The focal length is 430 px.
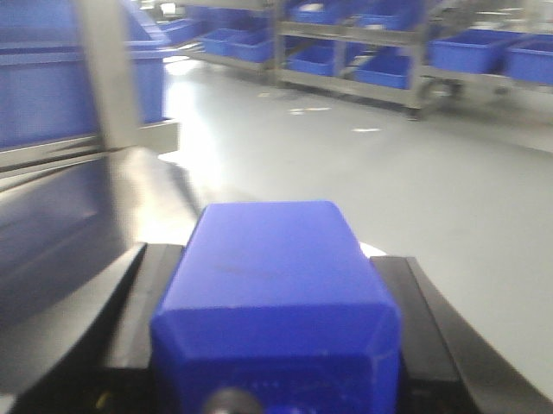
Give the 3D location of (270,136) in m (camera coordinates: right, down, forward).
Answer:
(0.042, -0.358, 2.973)

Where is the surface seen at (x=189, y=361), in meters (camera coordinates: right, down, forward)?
(-0.011, 0.026, 0.064)

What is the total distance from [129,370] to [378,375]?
0.042 m

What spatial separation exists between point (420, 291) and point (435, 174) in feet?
7.856

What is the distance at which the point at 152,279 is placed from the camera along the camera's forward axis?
9.7 centimetres

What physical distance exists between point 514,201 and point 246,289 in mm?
2313

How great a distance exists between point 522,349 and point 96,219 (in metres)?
1.324

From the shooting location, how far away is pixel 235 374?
0.065 m

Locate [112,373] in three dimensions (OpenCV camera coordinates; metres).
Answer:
(-0.026, 0.032, 0.074)

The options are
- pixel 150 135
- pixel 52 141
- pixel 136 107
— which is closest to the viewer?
pixel 52 141

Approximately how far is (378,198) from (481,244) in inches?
21.03

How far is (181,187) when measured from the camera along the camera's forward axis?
1.998 feet

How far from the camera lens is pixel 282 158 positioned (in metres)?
2.660

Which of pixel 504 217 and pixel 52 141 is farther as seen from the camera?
pixel 504 217

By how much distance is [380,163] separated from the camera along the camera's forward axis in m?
2.518

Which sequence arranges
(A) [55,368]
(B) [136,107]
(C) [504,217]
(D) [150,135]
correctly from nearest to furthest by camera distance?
(A) [55,368]
(B) [136,107]
(D) [150,135]
(C) [504,217]

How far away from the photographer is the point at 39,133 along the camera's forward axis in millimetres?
747

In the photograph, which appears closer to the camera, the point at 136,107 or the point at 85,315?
the point at 85,315

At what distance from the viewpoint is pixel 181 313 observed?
0.071 m

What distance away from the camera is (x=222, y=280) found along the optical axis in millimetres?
79

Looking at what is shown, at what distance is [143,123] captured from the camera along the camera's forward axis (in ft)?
3.192

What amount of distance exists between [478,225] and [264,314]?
2052mm
